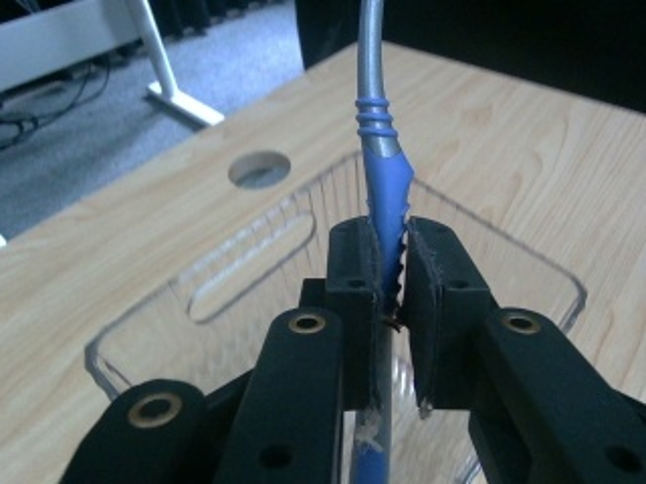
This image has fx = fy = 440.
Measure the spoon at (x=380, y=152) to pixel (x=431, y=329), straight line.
40 mm.
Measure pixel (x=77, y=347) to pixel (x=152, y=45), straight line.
1500 mm.
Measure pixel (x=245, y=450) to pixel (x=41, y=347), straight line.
255 mm.
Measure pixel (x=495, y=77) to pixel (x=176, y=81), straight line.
1614 mm.
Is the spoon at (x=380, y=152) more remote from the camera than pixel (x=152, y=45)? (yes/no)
No.
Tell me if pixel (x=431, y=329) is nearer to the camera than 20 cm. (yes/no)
Yes.
